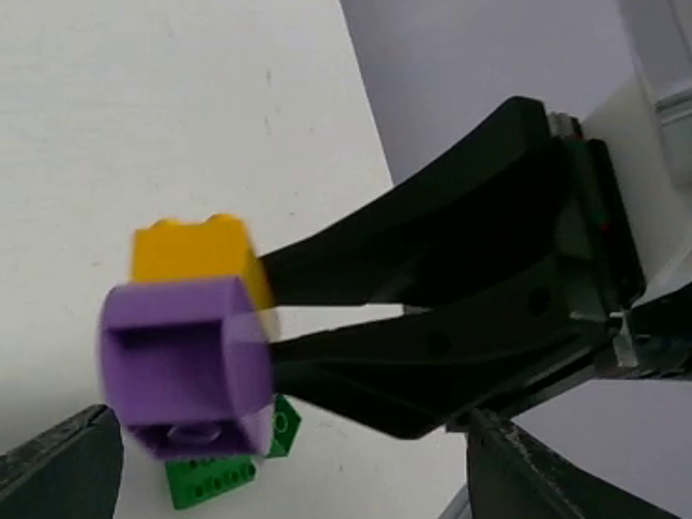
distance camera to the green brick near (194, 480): 42.0 cm.
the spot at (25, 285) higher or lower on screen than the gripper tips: Higher.
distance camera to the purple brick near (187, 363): 17.7 cm.
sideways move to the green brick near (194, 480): Left 6.5 cm.
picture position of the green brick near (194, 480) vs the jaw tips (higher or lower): Lower.
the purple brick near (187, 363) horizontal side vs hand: Left.
